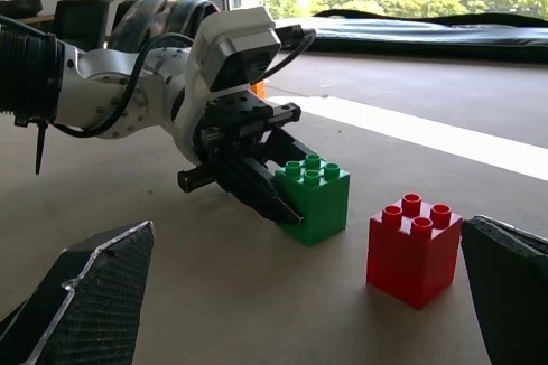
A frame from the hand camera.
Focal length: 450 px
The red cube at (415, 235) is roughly 4.1 centimetres across.
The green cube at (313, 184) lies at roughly 24.2 centimetres from the camera.
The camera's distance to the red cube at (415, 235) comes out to 18.5 centimetres.
